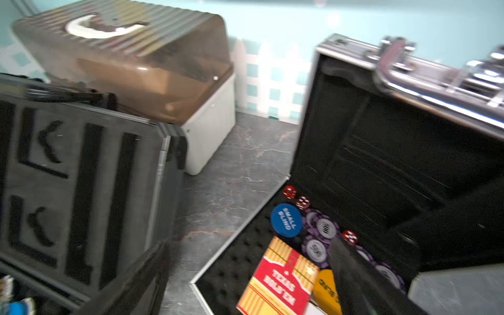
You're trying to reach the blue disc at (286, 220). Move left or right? right
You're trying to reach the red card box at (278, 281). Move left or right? right
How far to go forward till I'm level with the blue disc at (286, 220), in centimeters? Something like 14.4cm.
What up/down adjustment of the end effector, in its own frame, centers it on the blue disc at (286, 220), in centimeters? Shift 12.8cm down.
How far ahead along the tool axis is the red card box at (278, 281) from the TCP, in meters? 0.069m forward.
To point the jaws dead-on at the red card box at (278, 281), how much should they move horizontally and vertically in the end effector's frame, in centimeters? You'd move 3.8cm right and 14.6cm down.
